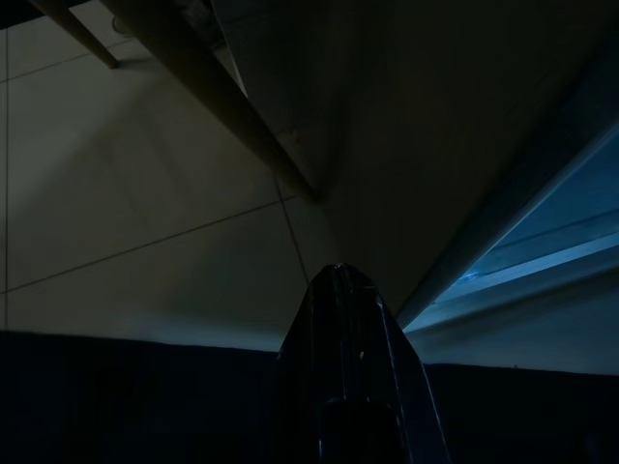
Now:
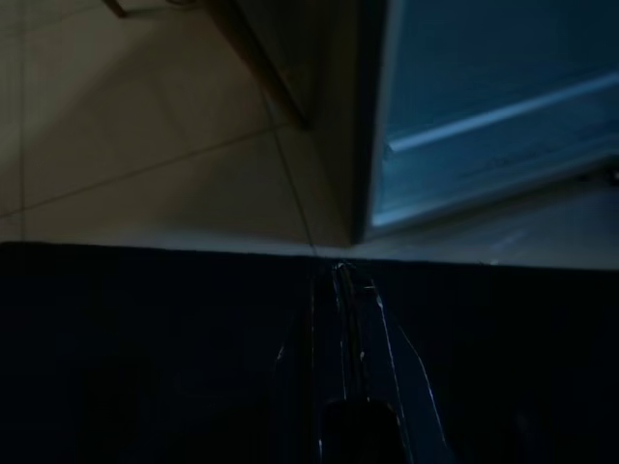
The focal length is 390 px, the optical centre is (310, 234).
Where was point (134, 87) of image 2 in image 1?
[128, 148]
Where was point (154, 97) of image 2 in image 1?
[149, 160]
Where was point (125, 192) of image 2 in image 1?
[119, 272]
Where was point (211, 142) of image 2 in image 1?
[214, 215]
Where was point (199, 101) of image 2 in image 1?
[200, 168]
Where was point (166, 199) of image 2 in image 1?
[166, 281]
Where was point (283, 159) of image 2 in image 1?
[294, 236]
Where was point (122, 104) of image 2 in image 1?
[114, 168]
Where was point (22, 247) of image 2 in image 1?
[4, 335]
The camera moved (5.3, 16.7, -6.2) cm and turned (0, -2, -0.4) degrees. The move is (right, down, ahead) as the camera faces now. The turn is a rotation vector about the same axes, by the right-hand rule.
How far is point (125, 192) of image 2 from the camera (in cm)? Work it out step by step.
In image 1: (119, 272)
Lens distortion: small
With the camera's turn undone = (119, 272) rotated by (0, 2, 0.4) degrees = (135, 270)
Parallax in y = 270 − 192 = 78 px
Pixels from centre = 270 − 234 = 36 px
Depth = (focal length × move down − pixels from centre × move ahead) / parallax = (390 × 16.7 − 36 × (-6.2)) / 78 = (6513 − (-223.2)) / 78 = 6736.2 / 78 = 86.4 cm
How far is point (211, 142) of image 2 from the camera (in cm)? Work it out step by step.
In image 1: (214, 215)
Lens distortion: small
With the camera's turn undone = (214, 215) rotated by (0, 2, 0.4) degrees = (228, 215)
Parallax in y = 215 − 142 = 73 px
Pixels from centre = 215 − 234 = -19 px
Depth = (focal length × move down − pixels from centre × move ahead) / parallax = (390 × 16.7 − (-19) × (-6.2)) / 73 = (6513 − 117.8) / 73 = 6395.2 / 73 = 87.6 cm
